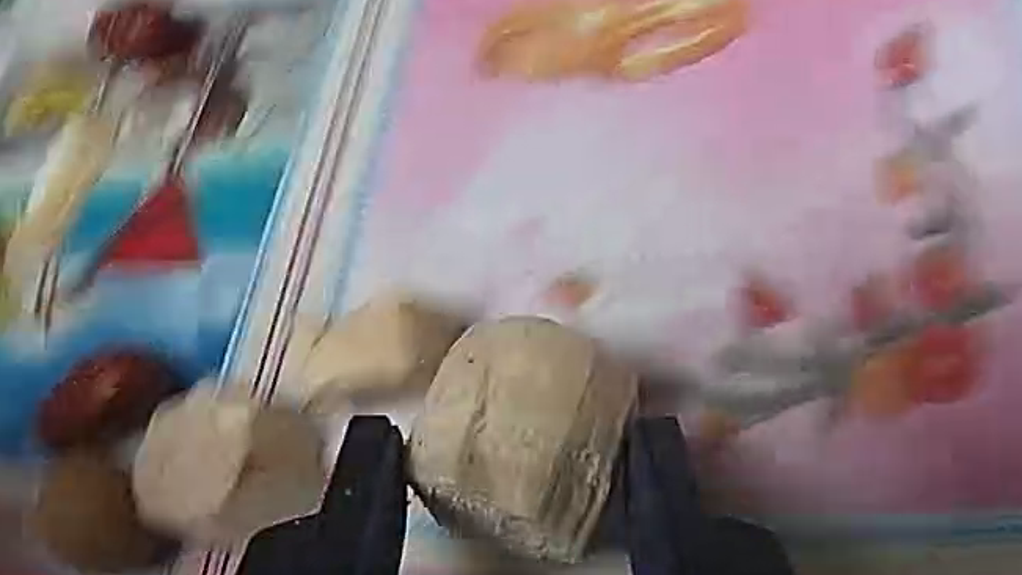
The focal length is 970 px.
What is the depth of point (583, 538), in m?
0.114
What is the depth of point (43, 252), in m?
0.211
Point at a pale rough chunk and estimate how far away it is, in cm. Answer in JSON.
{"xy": [528, 404], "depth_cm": 11.7}
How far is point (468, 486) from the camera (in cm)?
11.4
